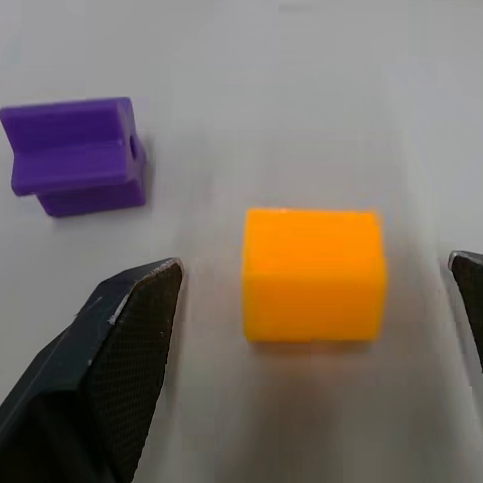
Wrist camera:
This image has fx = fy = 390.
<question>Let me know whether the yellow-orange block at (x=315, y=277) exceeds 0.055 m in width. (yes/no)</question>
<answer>No</answer>
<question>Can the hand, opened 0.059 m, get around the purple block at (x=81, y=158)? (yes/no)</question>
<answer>Yes</answer>
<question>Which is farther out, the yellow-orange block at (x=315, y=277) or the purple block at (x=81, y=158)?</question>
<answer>The purple block is further.</answer>
